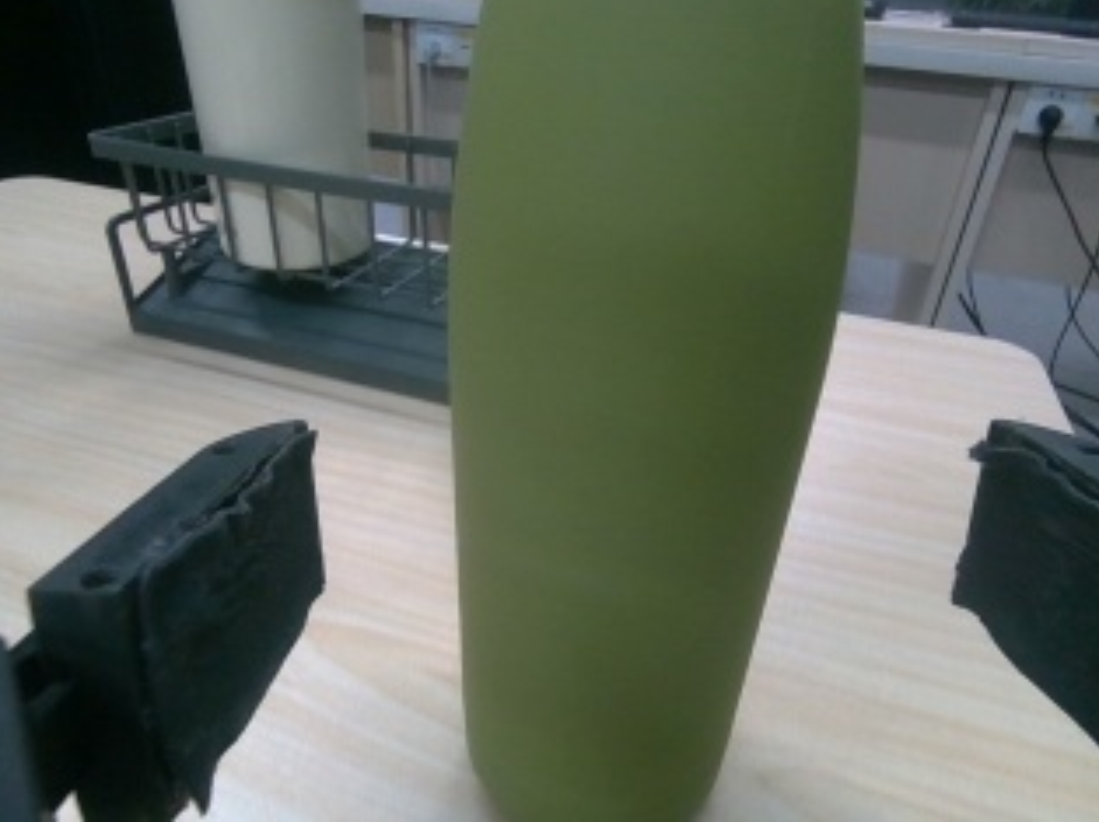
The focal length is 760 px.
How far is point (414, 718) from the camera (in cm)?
21.9
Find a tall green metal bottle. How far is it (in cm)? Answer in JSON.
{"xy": [659, 134], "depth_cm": 10.0}
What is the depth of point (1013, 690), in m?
0.240
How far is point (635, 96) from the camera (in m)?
0.099
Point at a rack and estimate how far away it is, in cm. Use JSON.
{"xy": [344, 320], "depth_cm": 39.3}
